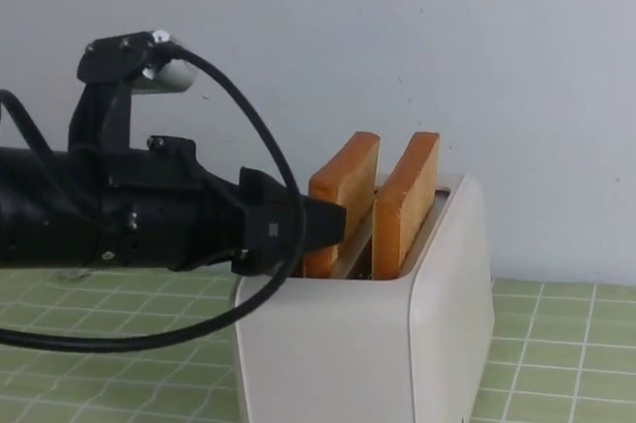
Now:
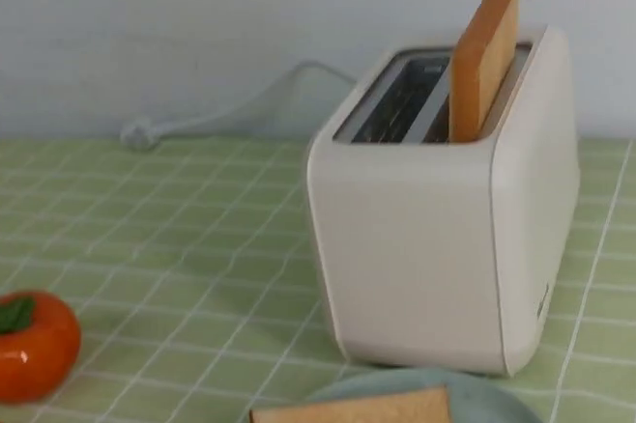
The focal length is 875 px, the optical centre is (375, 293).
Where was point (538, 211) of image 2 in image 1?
[452, 350]
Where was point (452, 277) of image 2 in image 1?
[370, 412]
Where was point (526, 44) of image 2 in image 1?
[444, 191]
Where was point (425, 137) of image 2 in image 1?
[349, 273]
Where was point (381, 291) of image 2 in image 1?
out of view
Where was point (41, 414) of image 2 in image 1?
out of view
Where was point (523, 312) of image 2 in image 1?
out of view
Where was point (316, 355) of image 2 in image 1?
out of view
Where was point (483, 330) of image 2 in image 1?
out of view
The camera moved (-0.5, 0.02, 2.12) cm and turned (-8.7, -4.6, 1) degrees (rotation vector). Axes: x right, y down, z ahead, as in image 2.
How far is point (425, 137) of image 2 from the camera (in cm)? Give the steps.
In image 1: (349, 273)
Lens distortion: small
Corrected for the turn = (349, 273) rotated by (8.7, 4.6, -1) degrees = (418, 138)
Parallax in x = 418 − 425 = -7 px, too small to triangulate
Estimated depth ≈ 48.8 cm
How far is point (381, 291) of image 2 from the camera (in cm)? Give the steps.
In image 1: out of view, so can't triangulate
Estimated depth ≈ 50.9 cm
